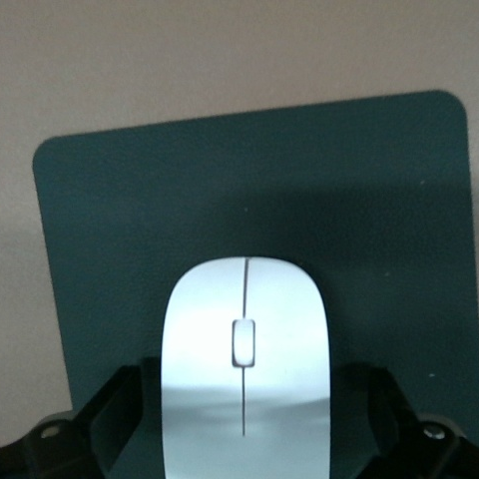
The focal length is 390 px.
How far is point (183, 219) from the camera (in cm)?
14.8
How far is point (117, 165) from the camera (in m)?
0.147
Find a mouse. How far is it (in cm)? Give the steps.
Position in the image: (246, 344)
Endpoints: (161, 367), (329, 367)
Span in pixels = 329 - 161 = 168 px
Real span: about 5.6 cm
Distance = focal length * real span / span in pixels = 390 * 5.6 / 168 = 13.0 cm
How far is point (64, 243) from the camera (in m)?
0.150
